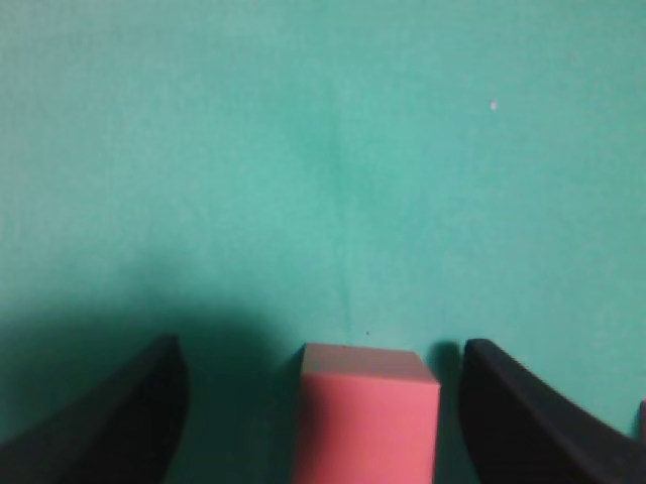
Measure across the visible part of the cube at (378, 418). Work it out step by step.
Real size ≈ 2.9 cm
Edge pixels: (300, 413), (437, 423)
Apparent size = √((437 − 300)² + (423 − 413)²) = 137 px
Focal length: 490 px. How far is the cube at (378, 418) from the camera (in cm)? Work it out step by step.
Depth = focal length × real size ÷ apparent size = 490 × 2.9 ÷ 137 = 10.4 cm
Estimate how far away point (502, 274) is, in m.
0.137
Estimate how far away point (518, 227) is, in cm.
13.9
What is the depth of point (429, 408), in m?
0.105
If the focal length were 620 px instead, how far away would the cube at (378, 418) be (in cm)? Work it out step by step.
Depth = focal length × real size ÷ apparent size = 620 × 2.9 ÷ 137 = 13.1 cm
